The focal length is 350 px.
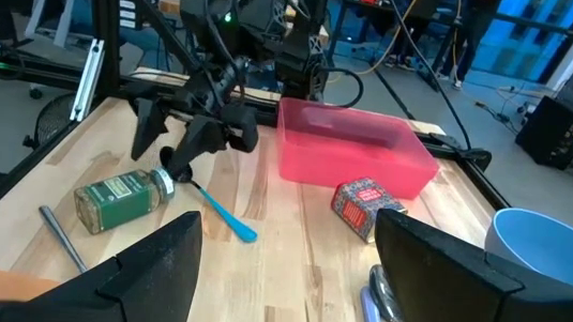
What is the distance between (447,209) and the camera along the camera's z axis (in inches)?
23.30

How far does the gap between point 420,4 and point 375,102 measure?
3.790ft

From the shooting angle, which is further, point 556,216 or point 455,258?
point 556,216

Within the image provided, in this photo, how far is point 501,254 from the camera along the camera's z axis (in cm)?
42.1

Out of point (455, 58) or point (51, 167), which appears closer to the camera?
point (51, 167)

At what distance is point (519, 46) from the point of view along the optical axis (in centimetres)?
468.3

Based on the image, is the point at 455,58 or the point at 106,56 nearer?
the point at 106,56

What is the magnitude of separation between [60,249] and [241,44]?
1.062 ft

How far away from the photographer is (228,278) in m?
0.370

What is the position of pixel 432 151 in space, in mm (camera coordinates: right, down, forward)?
(302, -20, 746)

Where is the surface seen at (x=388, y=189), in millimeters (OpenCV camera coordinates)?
(162, 47, 571)

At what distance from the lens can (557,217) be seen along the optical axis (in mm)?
2378

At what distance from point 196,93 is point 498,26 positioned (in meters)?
5.266

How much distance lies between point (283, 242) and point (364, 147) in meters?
0.337

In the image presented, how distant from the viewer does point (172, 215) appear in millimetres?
428

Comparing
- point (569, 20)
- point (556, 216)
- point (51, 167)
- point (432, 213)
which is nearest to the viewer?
point (51, 167)

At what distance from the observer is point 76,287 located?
59 mm

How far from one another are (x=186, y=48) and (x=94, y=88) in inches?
7.44

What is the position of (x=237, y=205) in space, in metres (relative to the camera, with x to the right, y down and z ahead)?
(-0.068, 0.062, 0.475)

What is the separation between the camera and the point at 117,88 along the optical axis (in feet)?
2.114

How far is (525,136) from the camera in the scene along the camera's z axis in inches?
129.15

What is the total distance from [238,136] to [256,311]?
20.2 cm

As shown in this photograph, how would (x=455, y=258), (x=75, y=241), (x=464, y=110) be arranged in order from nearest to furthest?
(x=455, y=258) → (x=75, y=241) → (x=464, y=110)
